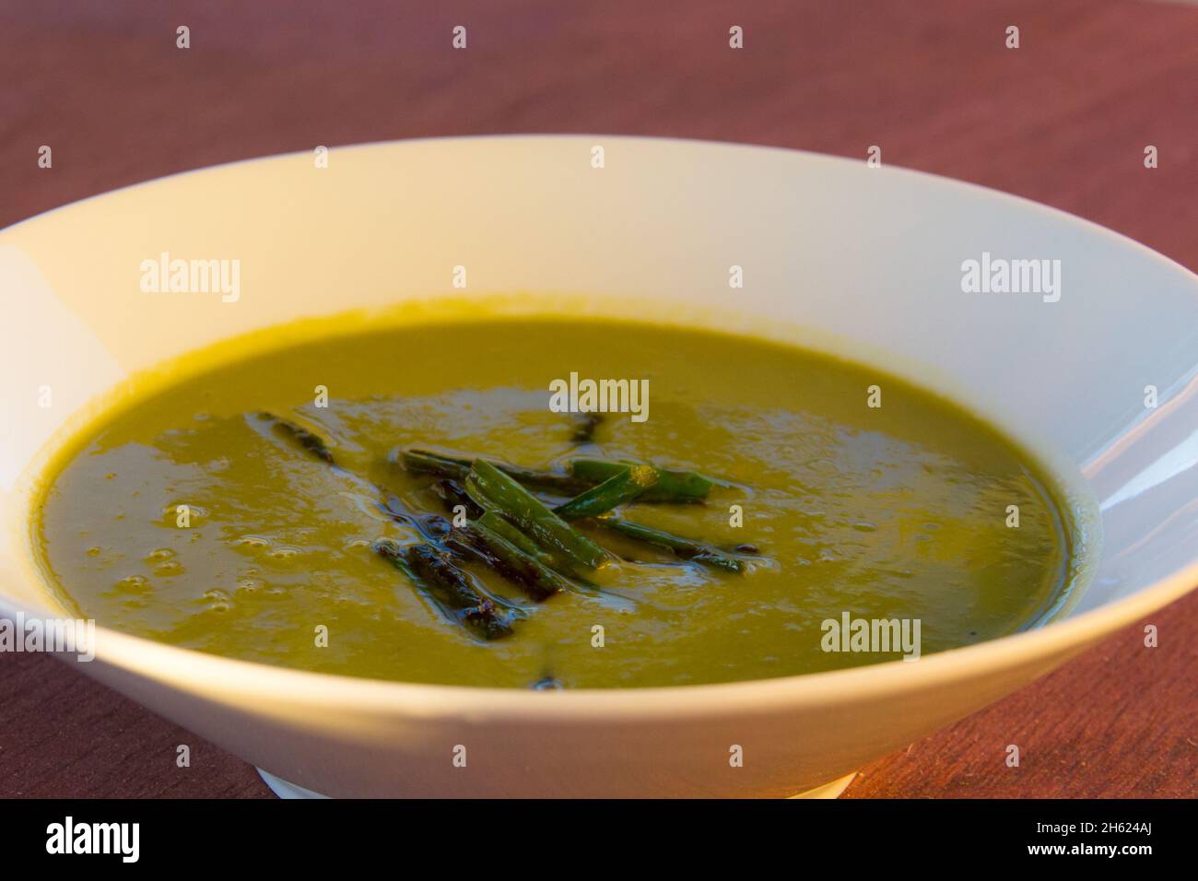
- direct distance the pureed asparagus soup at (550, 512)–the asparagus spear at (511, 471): 2.3 centimeters
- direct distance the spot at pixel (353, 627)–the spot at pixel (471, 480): 4.0 centimeters
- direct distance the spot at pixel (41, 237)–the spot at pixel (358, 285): 7.2 centimeters
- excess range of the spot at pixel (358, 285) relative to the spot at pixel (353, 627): 9.9 centimeters
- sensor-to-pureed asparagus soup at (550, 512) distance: 36.1 centimeters
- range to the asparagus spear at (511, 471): 38.2 centimeters
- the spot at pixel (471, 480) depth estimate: 36.8 centimeters
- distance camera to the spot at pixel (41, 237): 38.3 centimeters
